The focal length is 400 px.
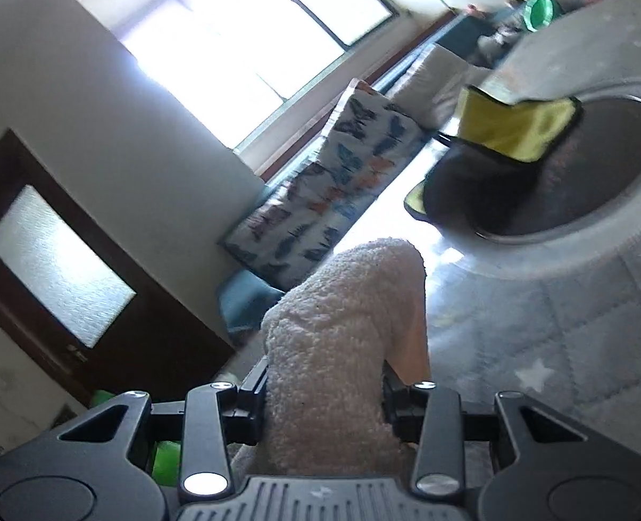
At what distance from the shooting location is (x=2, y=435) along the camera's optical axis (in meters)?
1.779

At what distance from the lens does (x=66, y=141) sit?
68.80 inches

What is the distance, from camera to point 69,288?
2.071m

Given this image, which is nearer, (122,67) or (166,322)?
(122,67)

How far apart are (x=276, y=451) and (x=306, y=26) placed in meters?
3.347

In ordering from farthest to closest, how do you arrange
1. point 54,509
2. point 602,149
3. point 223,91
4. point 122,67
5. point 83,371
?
point 223,91 > point 83,371 > point 122,67 > point 602,149 > point 54,509

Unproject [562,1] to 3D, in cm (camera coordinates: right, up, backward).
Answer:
(137.8, 149.8, -157.7)

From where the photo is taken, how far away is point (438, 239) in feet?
1.318

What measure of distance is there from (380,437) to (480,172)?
0.356 m

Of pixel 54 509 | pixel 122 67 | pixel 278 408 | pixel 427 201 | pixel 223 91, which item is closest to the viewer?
pixel 54 509

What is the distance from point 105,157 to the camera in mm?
1823

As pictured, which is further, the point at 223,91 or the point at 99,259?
the point at 223,91

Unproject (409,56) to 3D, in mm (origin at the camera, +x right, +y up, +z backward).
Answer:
(605, 1393, -2392)

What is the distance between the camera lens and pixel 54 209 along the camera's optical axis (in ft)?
6.393

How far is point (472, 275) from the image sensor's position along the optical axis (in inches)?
12.28

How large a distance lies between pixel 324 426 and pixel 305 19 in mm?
3374

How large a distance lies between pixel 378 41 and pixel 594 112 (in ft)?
9.922

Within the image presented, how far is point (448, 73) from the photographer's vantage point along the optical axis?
80.42 inches

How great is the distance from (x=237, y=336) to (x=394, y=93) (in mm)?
1570

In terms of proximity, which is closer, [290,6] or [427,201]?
[427,201]

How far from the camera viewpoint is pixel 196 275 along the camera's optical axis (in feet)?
6.590

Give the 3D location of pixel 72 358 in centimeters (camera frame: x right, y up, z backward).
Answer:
(-153.7, -59.2, -203.8)

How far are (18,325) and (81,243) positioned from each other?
0.675 m
